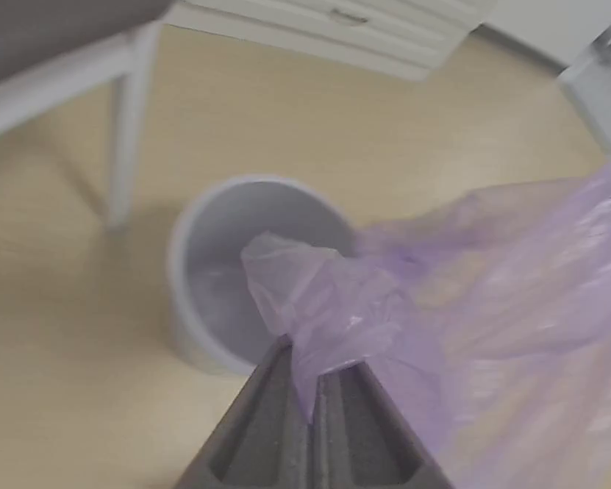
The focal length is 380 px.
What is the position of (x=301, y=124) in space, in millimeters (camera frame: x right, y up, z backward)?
(-9, 271, -838)

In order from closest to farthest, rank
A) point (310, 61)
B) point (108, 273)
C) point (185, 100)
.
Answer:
point (108, 273) < point (185, 100) < point (310, 61)

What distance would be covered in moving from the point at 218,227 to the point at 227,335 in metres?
0.190

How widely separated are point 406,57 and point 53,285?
3.439 ft

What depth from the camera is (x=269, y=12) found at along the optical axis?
791mm

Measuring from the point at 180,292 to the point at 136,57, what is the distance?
0.211m

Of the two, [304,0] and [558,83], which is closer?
[304,0]

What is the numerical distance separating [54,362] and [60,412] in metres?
0.067

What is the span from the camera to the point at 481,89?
4.557 ft

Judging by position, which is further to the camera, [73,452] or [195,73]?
[195,73]

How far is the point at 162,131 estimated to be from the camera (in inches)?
26.32

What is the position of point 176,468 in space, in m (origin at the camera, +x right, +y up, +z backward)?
(-0.168, -0.310, -0.485)

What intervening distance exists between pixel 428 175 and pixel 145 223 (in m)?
0.707

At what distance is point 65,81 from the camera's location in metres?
0.232

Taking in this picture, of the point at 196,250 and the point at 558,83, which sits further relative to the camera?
the point at 558,83

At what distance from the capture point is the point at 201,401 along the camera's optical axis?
0.535m

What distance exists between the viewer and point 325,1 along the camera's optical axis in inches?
30.89

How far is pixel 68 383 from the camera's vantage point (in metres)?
0.463

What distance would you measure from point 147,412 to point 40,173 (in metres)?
0.397

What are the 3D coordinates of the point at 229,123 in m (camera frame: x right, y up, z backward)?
(-0.158, 0.243, -0.746)

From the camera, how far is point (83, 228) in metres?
0.541

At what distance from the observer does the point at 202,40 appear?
2.647ft

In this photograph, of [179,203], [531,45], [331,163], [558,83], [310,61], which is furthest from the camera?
[558,83]
